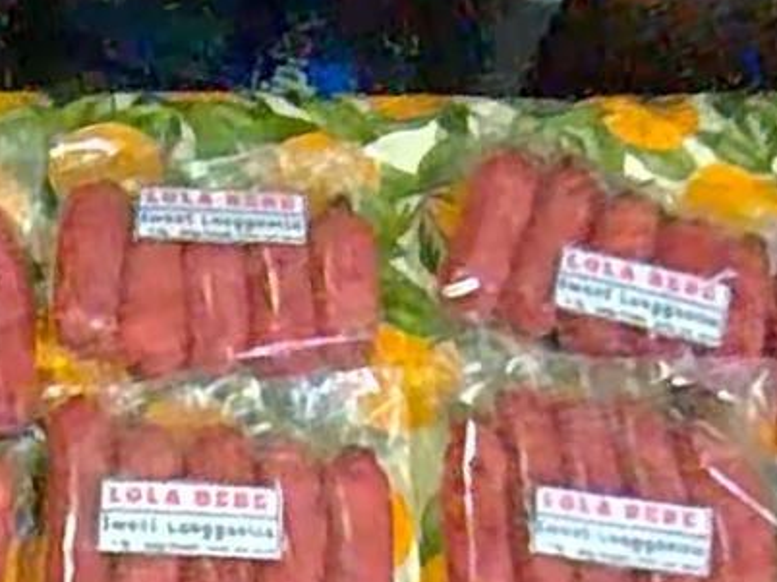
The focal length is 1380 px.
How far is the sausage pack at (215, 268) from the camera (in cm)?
56.5
